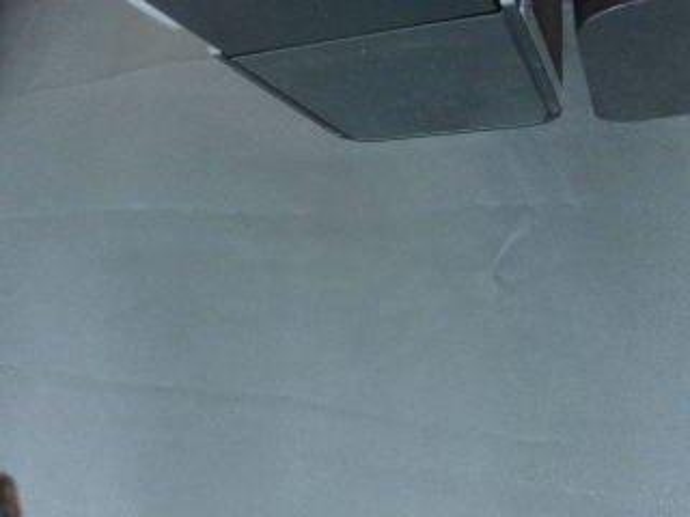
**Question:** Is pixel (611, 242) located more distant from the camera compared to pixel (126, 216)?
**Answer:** Nope.

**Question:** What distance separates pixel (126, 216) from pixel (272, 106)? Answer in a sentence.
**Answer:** The segment joining pixel (126, 216) and pixel (272, 106) has a length of 15.7cm.

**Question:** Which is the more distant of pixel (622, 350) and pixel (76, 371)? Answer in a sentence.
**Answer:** Looking at pixel (622, 350) and pixel (76, 371), the one further back is pixel (76, 371).

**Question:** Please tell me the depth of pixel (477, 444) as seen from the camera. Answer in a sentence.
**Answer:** The camera sees pixel (477, 444) at a depth of 41.7cm.

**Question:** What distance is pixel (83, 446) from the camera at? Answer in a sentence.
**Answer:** The depth at pixel (83, 446) is 53.4cm.

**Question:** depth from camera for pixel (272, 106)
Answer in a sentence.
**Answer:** Pixel (272, 106) appears at a camera distance of 52.3cm.

